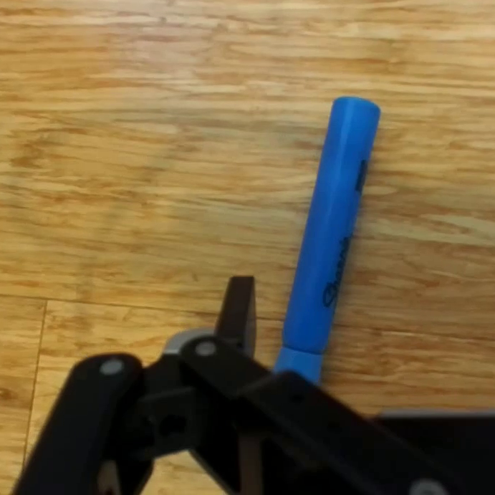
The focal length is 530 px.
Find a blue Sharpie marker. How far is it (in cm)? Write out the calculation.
Location: (329, 230)
Opposite edges: (304, 233), (349, 243)
Size in pixels = √((349 - 304)² + (243 - 233)²) = 46 px
True size ≈ 1.6 cm
Distance = focal length · true size / size in pixels = 530 · 1.6 / 46 = 18.4 cm
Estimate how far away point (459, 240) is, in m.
0.195
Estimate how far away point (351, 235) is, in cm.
19.0
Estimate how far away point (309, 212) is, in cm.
19.1
